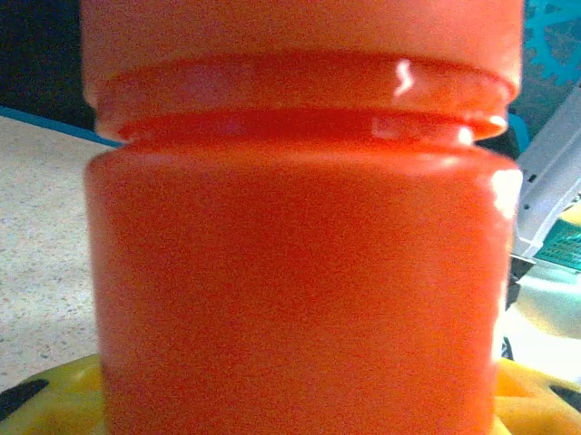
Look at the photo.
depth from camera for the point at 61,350 11.2 inches
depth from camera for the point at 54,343 11.3 inches
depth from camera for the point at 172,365 1.8 inches
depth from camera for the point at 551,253 27.8 inches
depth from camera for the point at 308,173 1.6 inches
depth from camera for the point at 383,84 1.7 inches
